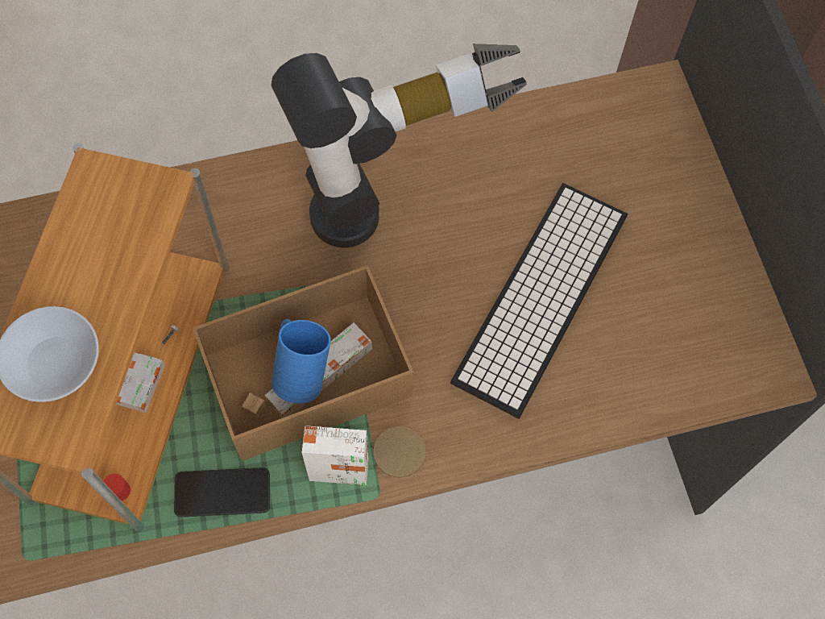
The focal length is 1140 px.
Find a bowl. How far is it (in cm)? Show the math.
Pixel: (47, 354)
Endpoints: (49, 307), (49, 400)
Apparent span = 400 - 307 = 93 px
True span: about 13.0 cm
Distance = focal length * true span / apparent span = 1140 * 13.0 / 93 = 159.4 cm
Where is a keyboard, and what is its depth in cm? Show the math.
Pixel: (539, 301)
Endpoints: (507, 281), (573, 317)
Apparent span = sqrt((573 - 507)^2 + (317 - 281)^2) = 75 px
True span: about 12.9 cm
Distance = focal length * true span / apparent span = 1140 * 12.9 / 75 = 196.1 cm
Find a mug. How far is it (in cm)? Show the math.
Pixel: (300, 369)
Endpoints: (294, 402), (307, 321)
Apparent span = sqrt((307 - 294)^2 + (402 - 321)^2) = 82 px
True span: about 13.0 cm
Distance = focal length * true span / apparent span = 1140 * 13.0 / 82 = 180.7 cm
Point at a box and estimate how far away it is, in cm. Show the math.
Pixel: (335, 454)
Endpoints: (302, 453), (367, 457)
Apparent span = sqrt((367 - 302)^2 + (457 - 453)^2) = 65 px
True span: about 9.7 cm
Distance = focal length * true span / apparent span = 1140 * 9.7 / 65 = 170.1 cm
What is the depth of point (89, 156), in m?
1.692
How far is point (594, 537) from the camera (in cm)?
267.9
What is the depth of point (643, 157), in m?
2.092
